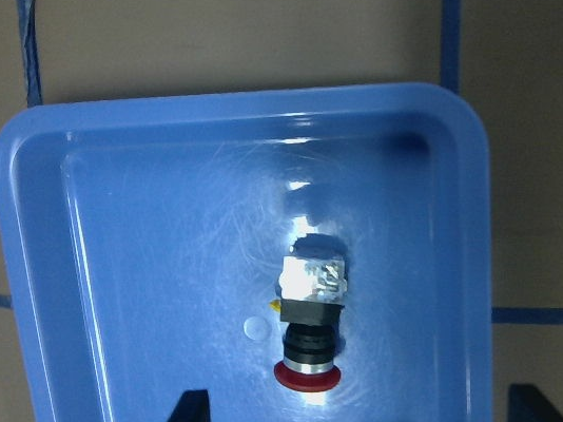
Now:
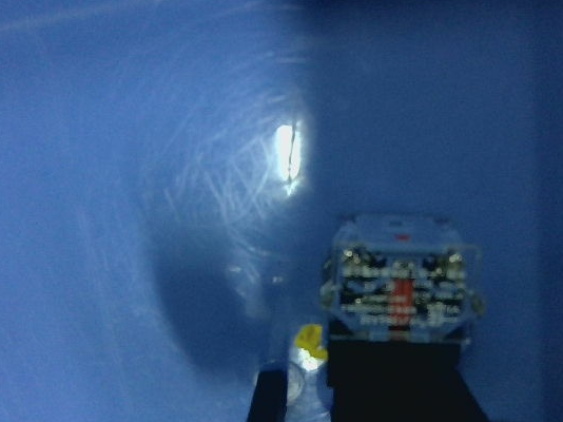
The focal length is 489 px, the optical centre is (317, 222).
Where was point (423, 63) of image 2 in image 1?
[339, 182]
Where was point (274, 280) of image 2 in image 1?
[259, 273]
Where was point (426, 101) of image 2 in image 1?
[340, 199]
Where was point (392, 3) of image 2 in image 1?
[328, 153]
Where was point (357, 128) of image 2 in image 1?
[306, 207]
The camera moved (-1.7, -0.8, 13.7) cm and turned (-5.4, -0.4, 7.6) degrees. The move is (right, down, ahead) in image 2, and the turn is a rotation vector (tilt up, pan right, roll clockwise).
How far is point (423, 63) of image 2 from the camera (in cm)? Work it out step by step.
In image 1: (339, 182)
Lens distortion: small
Without the rotation = (339, 182) rotated by (5.4, 0.4, -7.6) degrees = (334, 132)
Shift in x = 334 − 423 = -89 px
Pixels from centre = 334 − 317 = 17 px
Depth = (focal length × move right − pixels from centre × move ahead) ÷ shift = (489 × (-1.7) − 17 × 13.7) ÷ (-89) = (-831.3 − 232.9) ÷ (-89) = -1064.2 ÷ (-89) = 12.0 cm
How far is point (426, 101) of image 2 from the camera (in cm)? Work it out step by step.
In image 1: (340, 199)
Lens distortion: small
Without the rotation = (340, 199) rotated by (5.4, 0.4, -7.6) degrees = (337, 149)
Shift in x = 337 − 426 = -89 px
Pixels from centre = 337 − 317 = 20 px
Depth = (focal length × move right − pixels from centre × move ahead) ÷ shift = (489 × (-1.7) − 20 × 13.7) ÷ (-89) = (-831.3 − 274) ÷ (-89) = -1105.3 ÷ (-89) = 12.4 cm
